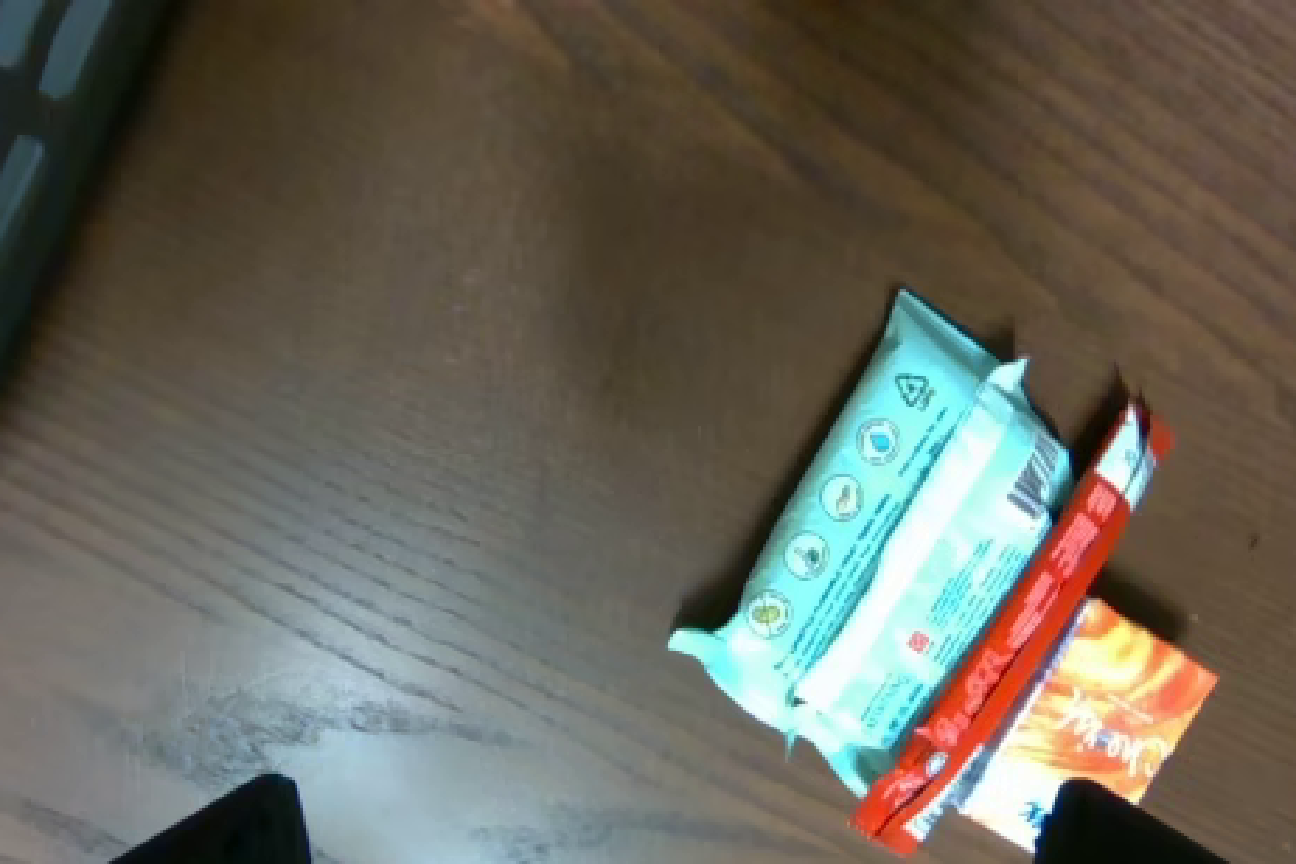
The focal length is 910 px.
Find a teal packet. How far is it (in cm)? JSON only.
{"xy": [913, 528], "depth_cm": 25.3}
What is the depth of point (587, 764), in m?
0.274
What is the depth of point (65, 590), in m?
0.251
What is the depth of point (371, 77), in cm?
24.7
